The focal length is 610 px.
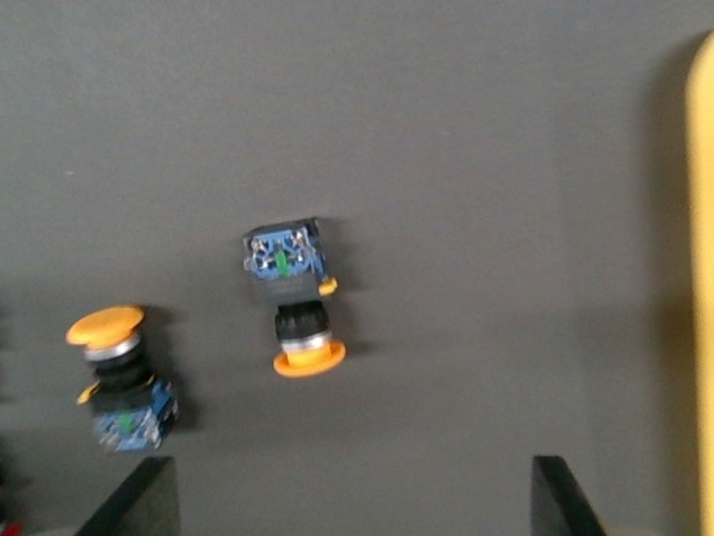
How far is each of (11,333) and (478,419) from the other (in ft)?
0.93

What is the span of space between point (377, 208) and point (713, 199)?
161 millimetres

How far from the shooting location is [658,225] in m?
0.30

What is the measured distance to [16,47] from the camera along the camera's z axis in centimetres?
31.8

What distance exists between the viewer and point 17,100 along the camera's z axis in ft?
1.07

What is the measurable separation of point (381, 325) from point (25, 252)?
208 millimetres

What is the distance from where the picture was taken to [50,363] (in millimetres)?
373

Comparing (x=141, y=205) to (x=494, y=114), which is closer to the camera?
(x=494, y=114)

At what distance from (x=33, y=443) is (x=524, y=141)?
13.81 inches

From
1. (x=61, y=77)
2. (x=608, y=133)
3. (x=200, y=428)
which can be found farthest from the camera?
(x=200, y=428)

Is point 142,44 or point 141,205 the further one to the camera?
point 141,205

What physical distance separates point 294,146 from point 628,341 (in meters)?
0.21

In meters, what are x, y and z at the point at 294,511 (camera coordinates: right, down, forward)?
(-0.039, 0.154, 0.383)

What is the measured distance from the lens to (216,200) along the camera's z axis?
33.0 cm

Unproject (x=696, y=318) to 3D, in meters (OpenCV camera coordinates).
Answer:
(0.182, 0.027, 0.315)

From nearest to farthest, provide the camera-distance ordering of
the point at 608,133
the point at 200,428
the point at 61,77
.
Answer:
the point at 608,133
the point at 61,77
the point at 200,428

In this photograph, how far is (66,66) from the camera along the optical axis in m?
0.32

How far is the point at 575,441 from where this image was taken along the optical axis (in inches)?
13.60

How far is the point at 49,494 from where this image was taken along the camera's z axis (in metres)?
0.40

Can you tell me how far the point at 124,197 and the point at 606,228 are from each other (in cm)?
25.9

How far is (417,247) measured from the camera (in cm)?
32.4

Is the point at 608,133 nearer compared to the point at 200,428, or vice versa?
the point at 608,133

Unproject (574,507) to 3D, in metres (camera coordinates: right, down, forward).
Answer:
(0.044, 0.048, 0.120)
